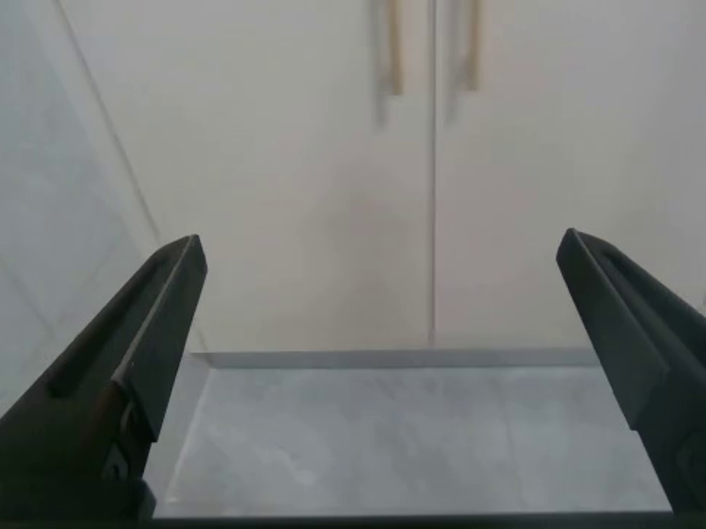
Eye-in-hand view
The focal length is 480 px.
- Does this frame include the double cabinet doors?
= yep
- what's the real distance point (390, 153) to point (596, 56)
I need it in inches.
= 9.9
